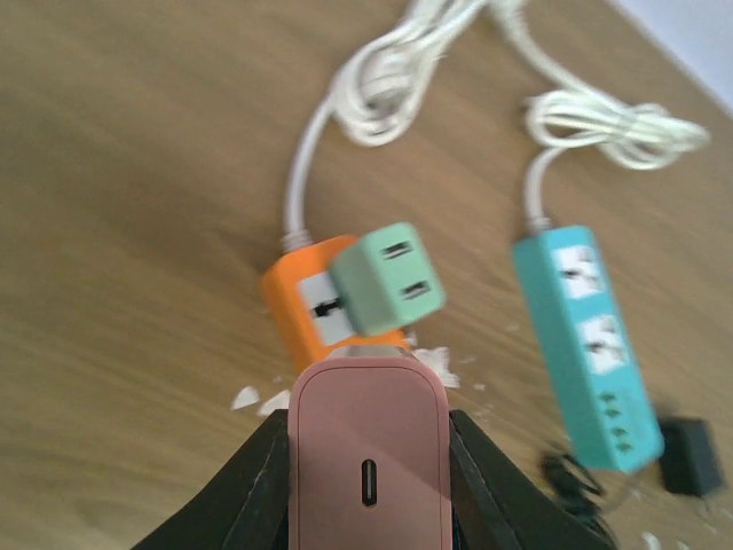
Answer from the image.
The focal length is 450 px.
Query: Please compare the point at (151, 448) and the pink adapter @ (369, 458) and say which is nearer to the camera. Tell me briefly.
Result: The pink adapter @ (369, 458), I think.
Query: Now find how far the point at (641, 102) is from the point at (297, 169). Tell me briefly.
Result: Close to 0.386 metres.
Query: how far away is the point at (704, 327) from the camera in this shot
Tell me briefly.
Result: Roughly 0.398 metres from the viewpoint.
